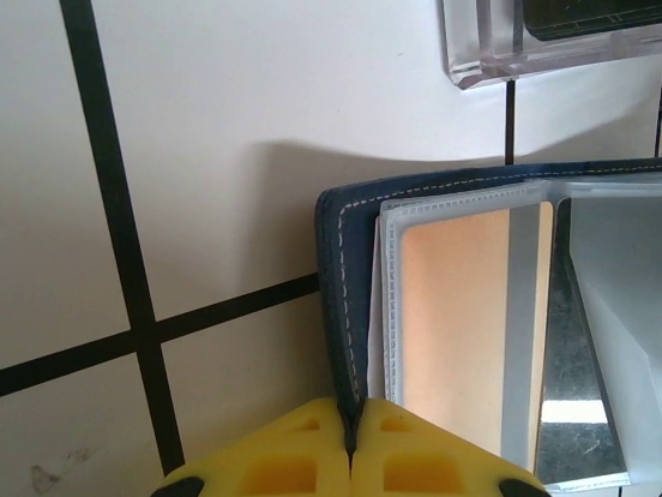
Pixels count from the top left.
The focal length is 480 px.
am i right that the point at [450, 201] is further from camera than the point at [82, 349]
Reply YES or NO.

YES

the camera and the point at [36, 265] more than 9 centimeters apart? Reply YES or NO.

NO

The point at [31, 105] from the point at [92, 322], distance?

around 3.2 centimeters

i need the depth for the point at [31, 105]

around 6.4 centimeters

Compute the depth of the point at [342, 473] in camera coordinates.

around 6.4 centimeters

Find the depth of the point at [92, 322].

around 7.3 centimeters

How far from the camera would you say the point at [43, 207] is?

around 6.7 centimeters

